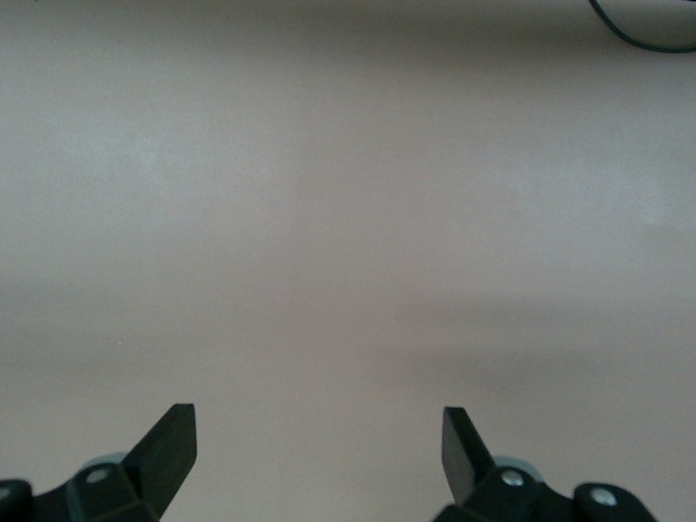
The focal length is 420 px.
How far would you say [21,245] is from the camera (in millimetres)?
543

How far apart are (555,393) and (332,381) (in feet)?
1.018

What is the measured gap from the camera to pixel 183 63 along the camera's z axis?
1.710 ft

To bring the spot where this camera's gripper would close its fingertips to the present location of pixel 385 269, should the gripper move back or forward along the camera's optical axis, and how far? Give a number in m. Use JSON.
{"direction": "forward", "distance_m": 0.394}

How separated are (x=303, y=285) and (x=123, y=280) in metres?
0.238

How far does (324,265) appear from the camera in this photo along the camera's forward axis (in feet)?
1.822

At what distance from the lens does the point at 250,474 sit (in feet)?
1.920

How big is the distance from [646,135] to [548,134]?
13.0cm

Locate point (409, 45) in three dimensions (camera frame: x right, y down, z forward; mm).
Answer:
(74, -273, 525)

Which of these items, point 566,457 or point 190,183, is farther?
point 566,457

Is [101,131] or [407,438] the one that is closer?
[101,131]

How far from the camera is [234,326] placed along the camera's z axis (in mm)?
561

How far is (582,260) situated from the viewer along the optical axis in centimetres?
56.2

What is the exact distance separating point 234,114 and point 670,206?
585 millimetres

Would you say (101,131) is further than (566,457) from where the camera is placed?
No

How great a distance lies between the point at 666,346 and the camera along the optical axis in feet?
1.895

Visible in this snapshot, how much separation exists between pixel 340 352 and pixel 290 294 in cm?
10.4

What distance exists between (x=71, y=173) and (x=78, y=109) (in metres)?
0.081

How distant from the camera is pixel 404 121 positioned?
1.758 ft

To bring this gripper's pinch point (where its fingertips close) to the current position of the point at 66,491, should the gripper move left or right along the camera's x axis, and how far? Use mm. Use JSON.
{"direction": "left", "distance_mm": 57}

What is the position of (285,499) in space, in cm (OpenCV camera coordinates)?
(-9.2, 33.5, 59.0)

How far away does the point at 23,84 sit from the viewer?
52.0cm

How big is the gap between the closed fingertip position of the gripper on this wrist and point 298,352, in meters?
0.413

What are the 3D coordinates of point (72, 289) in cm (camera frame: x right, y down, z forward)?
(-36.8, 3.6, 55.1)

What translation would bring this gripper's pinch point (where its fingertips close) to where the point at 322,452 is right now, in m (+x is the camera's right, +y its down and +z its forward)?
(-0.029, 0.205, 0.420)
